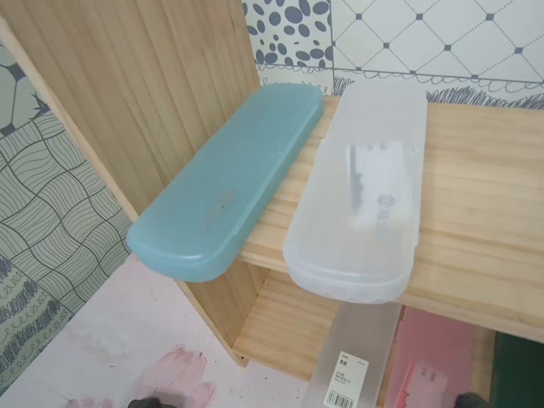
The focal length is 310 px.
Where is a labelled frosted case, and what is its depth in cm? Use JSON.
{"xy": [350, 362], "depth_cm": 34.0}
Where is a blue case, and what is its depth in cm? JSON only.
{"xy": [225, 180], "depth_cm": 22.6}
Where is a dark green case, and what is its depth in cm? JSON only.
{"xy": [533, 395], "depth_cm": 30.0}
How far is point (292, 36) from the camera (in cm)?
41.2
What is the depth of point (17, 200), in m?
0.471
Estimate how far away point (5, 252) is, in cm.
47.3
